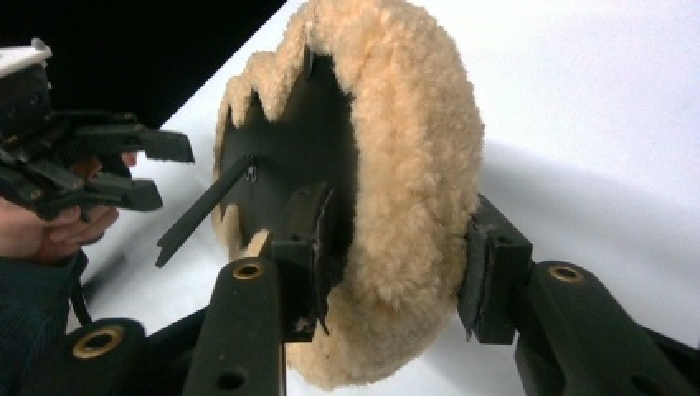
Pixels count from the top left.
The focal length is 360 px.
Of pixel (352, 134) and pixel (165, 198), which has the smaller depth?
Pixel (352, 134)

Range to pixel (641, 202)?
About 19.0 cm

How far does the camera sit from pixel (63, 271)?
About 30.8 cm

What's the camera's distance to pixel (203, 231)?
About 33.6 cm

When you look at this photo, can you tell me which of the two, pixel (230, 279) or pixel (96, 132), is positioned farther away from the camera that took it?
Pixel (96, 132)

